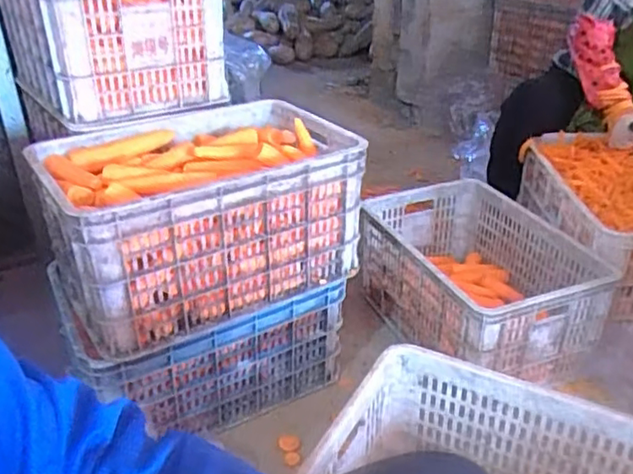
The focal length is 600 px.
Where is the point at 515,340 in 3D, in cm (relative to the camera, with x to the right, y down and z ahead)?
(38.8, 20.2, 116.1)

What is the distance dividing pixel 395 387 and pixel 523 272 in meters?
0.634

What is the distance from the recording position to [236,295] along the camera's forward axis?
1052 mm

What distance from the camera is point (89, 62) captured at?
3.798 ft

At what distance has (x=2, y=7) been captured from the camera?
1406mm

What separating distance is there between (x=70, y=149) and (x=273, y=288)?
18.23 inches

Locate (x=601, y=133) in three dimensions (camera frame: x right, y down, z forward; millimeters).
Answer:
(829, -301, 1732)

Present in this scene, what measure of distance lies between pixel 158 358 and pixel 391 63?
2.099m

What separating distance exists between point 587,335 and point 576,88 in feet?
2.601

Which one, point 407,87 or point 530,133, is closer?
point 530,133

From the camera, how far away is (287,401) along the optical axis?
49.73 inches

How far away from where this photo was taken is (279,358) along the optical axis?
47.11 inches

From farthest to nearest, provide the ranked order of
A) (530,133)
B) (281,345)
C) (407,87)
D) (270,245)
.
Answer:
(407,87) > (530,133) > (281,345) > (270,245)

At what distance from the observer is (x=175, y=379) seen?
3.474ft

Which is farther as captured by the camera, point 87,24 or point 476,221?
point 476,221

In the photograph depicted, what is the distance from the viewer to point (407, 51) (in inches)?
103.44

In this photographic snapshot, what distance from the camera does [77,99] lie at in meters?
1.156

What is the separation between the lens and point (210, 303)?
40.46 inches

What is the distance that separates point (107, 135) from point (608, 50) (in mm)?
1352

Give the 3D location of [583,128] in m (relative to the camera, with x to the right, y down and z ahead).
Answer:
(0.776, -0.315, 1.730)

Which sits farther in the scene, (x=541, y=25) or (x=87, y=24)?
(x=541, y=25)

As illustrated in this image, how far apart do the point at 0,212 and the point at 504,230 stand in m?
1.381

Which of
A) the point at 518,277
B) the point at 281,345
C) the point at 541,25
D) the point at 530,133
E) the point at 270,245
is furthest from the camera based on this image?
the point at 541,25
